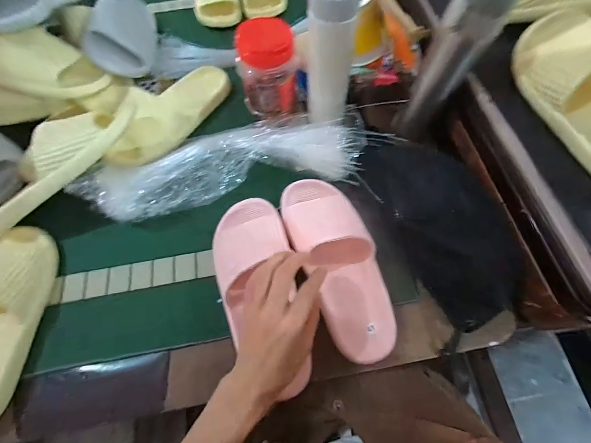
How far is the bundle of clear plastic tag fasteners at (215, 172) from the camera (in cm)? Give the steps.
Edges: (64, 191), (364, 131)
Physical size ≈ 47.2 cm
Size in pixels = sqrt((364 - 64)^2 + (191 - 131)^2) = 306 px
Focal length ≈ 280 px
Depth = focal length * physical size / size in pixels = 280 * 47.2 / 306 = 43.2 cm
